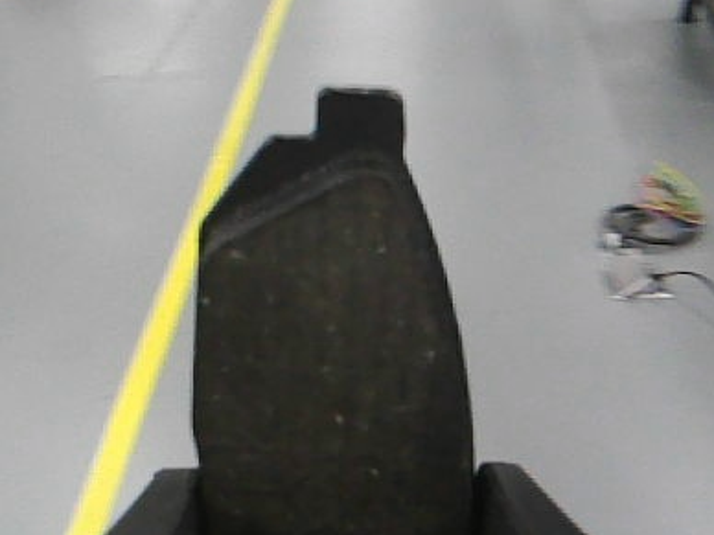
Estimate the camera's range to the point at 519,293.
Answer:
1.89 meters
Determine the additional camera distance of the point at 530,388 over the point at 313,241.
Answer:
1.52 meters
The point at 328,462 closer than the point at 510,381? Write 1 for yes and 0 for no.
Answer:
1
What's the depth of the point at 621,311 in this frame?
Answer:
1.83 meters
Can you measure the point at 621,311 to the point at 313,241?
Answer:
1.78 meters
